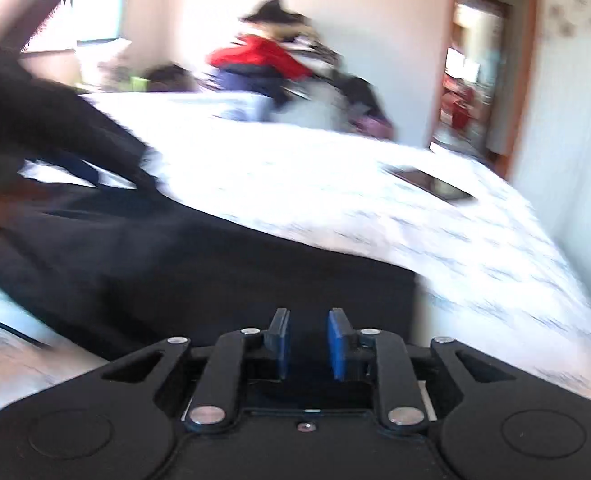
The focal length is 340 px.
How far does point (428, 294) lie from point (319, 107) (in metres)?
2.033

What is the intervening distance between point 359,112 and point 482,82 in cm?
265.2

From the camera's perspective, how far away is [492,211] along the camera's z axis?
1.623ft

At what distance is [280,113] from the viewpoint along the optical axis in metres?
2.096

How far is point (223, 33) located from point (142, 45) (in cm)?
79.3

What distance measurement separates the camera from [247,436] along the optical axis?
2.01 inches

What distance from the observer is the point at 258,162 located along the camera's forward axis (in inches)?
24.56

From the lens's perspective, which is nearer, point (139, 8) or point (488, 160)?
point (139, 8)

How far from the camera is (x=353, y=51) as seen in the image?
7.395ft

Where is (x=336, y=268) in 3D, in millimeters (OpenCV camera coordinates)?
(38, 26, 303)

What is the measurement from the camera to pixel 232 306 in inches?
9.78

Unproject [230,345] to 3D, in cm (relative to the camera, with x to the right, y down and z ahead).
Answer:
(-1.8, 2.9, 8.6)

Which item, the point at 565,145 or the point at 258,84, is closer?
the point at 565,145

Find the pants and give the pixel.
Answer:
[215, 272]

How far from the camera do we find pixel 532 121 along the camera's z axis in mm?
1083

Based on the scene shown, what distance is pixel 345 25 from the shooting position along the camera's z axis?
2.171 meters

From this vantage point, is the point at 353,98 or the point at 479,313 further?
the point at 353,98

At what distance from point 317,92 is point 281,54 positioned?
36.3 cm
